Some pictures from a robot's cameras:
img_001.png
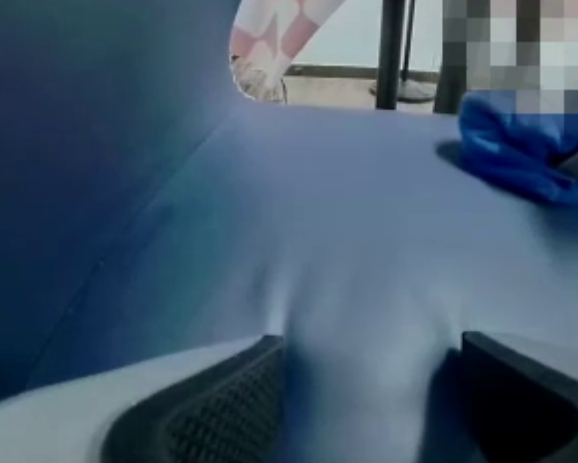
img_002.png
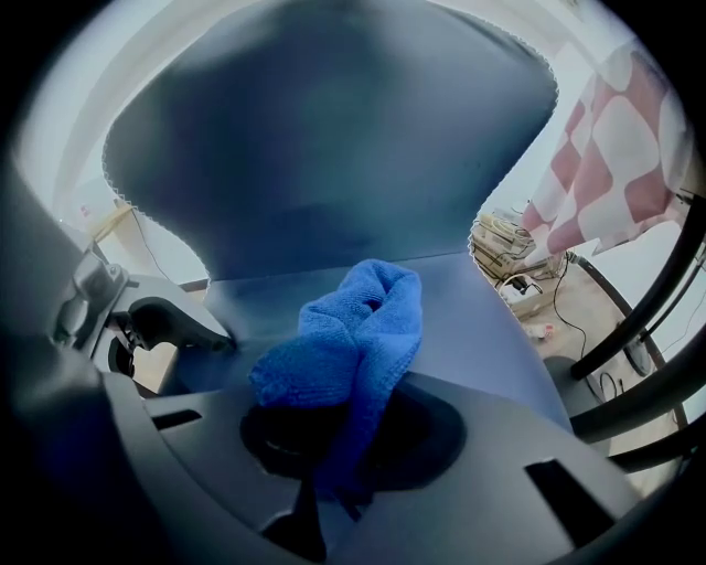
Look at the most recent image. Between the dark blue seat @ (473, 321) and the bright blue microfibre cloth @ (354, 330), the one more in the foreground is the bright blue microfibre cloth.
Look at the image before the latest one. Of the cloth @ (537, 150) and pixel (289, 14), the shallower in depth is the cloth @ (537, 150).
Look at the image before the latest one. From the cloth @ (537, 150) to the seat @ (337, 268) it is 154 millimeters.
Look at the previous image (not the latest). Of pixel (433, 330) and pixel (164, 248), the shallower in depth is pixel (433, 330).
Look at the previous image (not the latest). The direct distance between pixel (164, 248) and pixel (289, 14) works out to 399 millimeters.
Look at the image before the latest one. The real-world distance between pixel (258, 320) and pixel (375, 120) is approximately 223 millimeters.
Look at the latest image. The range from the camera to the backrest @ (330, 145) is 116 millimeters.
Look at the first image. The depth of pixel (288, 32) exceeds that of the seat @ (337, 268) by 261 millimeters.
